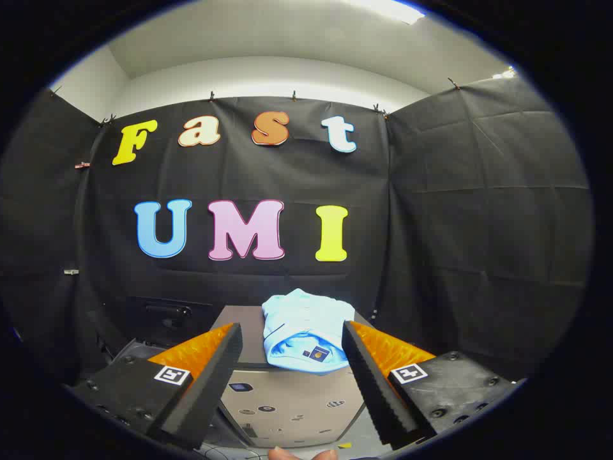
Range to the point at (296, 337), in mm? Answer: about 348 mm
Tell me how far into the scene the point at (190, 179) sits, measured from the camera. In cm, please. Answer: about 89.3 cm
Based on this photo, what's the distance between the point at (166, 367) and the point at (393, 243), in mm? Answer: about 1140 mm
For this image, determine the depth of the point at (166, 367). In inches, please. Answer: about 2.2 in
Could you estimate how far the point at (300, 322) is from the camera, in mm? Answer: about 395 mm
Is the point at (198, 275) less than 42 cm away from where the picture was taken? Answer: no
